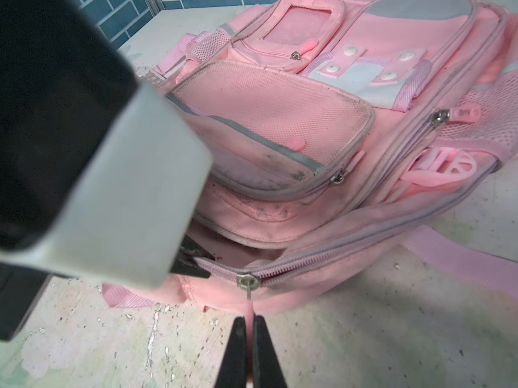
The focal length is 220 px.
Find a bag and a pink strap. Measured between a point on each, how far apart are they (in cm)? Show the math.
Bag: pixel (356, 117), depth ≈ 18.8 cm
Pink strap: pixel (495, 272), depth ≈ 15.8 cm
Gap across the image ≈ 14.4 cm
Depth gap = 18.8 − 15.8 = 3.0 cm
Straight-line distance = √(gap across the image² + depth gap²) = √(14.4² + 3.0²) = 14.7 cm
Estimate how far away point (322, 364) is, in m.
0.160
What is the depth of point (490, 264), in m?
0.160
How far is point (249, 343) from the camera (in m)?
0.083
